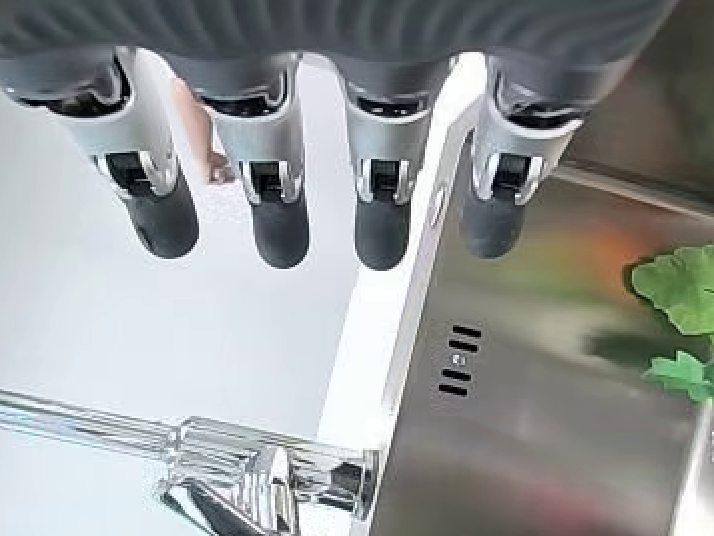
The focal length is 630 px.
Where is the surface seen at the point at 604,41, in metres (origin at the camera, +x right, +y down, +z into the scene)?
(0.029, -0.027, 0.072)

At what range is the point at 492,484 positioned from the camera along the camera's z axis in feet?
1.473

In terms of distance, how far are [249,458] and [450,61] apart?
40.1 centimetres

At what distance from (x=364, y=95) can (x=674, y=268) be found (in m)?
0.384

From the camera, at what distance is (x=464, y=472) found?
44.7 cm

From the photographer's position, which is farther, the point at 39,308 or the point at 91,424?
the point at 39,308

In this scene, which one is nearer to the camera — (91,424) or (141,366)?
(91,424)

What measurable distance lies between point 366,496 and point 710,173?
317mm

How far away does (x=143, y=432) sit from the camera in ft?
1.504

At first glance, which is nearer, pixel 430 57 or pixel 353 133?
pixel 430 57

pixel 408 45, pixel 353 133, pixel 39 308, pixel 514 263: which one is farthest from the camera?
pixel 39 308

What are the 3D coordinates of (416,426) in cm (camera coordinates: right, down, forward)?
(4.0, 10.8, 44.1)

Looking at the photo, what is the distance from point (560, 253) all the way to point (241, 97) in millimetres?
359

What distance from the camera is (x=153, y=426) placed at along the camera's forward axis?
463 mm

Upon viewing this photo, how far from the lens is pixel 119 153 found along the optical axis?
126 millimetres

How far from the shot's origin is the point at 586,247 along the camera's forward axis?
0.434 metres

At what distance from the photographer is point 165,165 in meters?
0.141

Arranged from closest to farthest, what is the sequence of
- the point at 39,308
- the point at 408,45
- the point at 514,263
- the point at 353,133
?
the point at 408,45 < the point at 353,133 < the point at 514,263 < the point at 39,308

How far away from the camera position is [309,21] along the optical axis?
6.7 centimetres

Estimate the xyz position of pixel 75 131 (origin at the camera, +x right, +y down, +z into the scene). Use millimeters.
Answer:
(-51, -25, 115)

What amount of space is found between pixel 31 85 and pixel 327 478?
404mm

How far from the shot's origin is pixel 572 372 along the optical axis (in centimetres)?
44.4

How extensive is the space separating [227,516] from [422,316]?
0.575 feet
